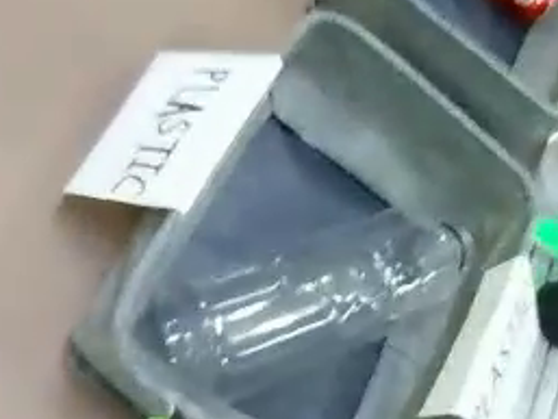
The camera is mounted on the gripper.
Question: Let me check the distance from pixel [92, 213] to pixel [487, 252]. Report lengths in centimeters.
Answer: 29 cm

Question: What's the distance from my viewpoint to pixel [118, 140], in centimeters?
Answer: 49 cm

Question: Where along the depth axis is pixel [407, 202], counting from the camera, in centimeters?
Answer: 61 cm

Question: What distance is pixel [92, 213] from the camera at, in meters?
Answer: 0.51 m

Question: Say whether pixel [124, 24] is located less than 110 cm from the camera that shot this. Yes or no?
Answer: yes

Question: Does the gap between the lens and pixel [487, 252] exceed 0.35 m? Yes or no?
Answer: yes

